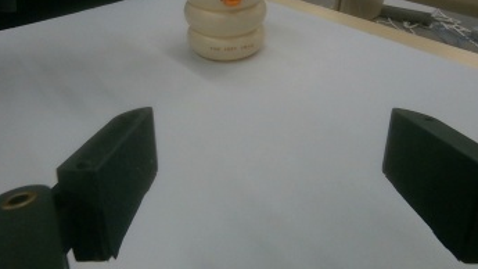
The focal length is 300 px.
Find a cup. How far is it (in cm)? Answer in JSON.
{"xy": [225, 10], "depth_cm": 33.5}
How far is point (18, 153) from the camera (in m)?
0.26
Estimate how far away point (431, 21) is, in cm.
215.9
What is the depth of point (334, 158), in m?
0.25
